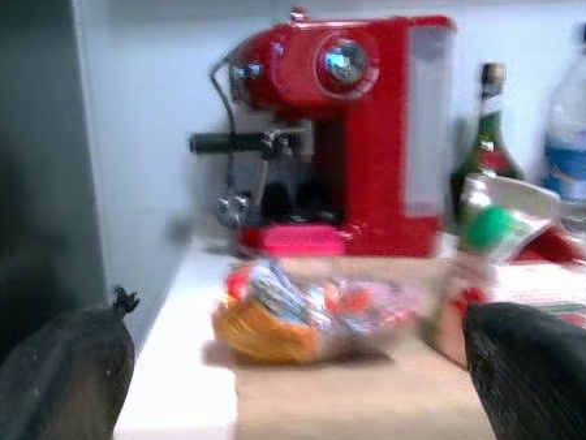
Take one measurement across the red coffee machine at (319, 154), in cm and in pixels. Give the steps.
Physical size: about 25.9 cm
Endpoints: (316, 253), (325, 20)
Size in the image = sqrt((325 - 316)^2 + (253 - 20)^2) = 233 px
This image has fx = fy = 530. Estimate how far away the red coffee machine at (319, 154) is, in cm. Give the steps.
Depth = focal length * physical size / size in the image = 530 * 25.9 / 233 = 58.9 cm
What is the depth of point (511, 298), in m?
0.298
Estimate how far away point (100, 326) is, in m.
0.087
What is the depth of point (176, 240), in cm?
84.9
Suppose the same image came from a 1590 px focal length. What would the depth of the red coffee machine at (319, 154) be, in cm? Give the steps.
Depth = focal length * physical size / size in the image = 1590 * 25.9 / 233 = 176.7 cm
